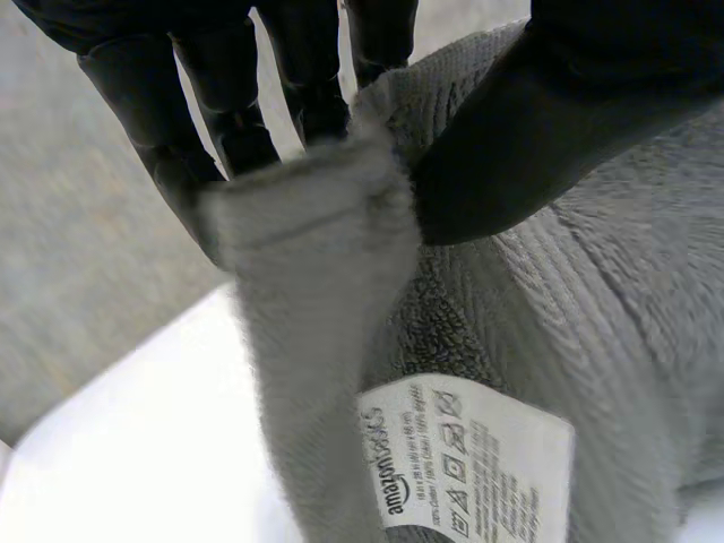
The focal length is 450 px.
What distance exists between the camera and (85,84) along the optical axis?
21.07 inches

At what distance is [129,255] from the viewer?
0.589 meters

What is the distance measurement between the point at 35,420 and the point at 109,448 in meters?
0.232

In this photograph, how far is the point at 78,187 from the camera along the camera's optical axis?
548 mm

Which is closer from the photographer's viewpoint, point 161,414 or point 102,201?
point 161,414

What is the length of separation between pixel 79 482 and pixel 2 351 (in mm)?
254

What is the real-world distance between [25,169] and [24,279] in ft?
0.436

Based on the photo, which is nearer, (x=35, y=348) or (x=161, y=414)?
(x=161, y=414)

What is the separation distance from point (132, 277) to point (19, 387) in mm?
187

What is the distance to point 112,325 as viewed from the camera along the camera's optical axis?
1.941 ft

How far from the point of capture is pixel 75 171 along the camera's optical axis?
54.4cm

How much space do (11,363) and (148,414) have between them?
25.0 cm

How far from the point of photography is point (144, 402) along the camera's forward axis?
0.461m

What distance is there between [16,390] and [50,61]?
1.318ft

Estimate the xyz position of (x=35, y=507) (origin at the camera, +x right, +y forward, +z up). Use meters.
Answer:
(-0.292, 0.393, -0.207)

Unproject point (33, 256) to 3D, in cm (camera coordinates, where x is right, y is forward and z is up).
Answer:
(-40.2, 53.7, 2.3)

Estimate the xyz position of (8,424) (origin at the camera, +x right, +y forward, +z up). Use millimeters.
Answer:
(-443, 550, -187)

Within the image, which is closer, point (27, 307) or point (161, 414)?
point (161, 414)

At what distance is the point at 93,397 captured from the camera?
541 millimetres

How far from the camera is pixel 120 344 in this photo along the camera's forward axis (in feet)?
1.970

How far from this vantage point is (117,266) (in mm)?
584
